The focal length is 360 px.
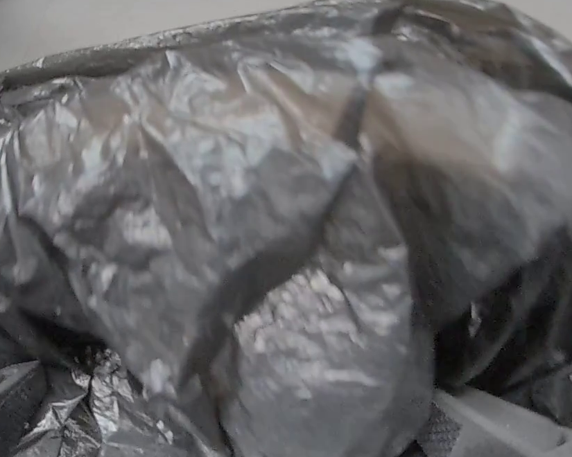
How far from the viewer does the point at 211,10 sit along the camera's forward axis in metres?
0.37

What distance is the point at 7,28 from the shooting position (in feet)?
1.35

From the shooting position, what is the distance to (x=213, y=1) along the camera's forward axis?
37.7 centimetres

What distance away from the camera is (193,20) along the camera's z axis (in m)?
0.37

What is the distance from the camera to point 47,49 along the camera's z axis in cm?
38.5

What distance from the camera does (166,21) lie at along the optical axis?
0.38m

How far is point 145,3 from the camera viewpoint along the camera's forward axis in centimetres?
38.8

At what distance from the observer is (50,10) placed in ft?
1.34
